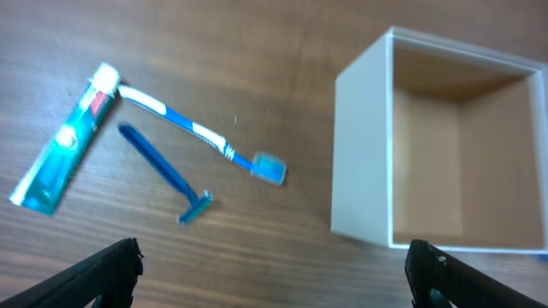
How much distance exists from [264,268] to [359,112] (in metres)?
0.186

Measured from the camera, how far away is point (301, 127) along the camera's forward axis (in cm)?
32.1

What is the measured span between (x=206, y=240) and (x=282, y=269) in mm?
84

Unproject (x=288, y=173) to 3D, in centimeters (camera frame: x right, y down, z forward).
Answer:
(1.5, 2.0, 30.8)

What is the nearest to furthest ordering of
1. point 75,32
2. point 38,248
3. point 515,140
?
point 38,248
point 75,32
point 515,140

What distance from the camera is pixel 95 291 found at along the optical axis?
7.3 centimetres

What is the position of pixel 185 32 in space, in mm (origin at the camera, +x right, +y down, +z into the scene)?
(-99, -136, 305)

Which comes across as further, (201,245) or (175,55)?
(175,55)

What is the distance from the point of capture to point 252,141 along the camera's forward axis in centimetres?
30.4

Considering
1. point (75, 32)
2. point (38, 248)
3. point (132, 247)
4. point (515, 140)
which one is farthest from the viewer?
point (515, 140)

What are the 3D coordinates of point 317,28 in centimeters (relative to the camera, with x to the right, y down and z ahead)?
(5.3, -15.8, 34.6)

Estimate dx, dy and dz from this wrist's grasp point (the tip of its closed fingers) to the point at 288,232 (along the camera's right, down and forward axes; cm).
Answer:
(1.6, 4.9, 20.3)

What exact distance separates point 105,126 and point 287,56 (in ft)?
0.690

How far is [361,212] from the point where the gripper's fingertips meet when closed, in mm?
179

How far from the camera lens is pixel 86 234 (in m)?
0.254

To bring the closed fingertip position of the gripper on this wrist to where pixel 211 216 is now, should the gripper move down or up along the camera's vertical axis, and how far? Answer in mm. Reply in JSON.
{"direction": "down", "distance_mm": 28}

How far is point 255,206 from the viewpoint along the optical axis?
0.294 m

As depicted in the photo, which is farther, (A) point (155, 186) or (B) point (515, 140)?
(B) point (515, 140)

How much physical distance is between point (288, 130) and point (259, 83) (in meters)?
0.063

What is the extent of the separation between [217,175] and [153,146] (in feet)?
0.231

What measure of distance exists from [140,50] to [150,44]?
0.013 m

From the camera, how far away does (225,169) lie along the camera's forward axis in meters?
0.292

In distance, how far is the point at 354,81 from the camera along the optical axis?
29.5 cm

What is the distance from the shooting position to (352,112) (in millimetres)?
290

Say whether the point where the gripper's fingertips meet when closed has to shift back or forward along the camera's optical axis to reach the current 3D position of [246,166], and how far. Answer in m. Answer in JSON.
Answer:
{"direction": "forward", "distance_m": 0.195}

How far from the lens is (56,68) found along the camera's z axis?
269 mm

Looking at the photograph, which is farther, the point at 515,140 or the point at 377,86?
the point at 515,140
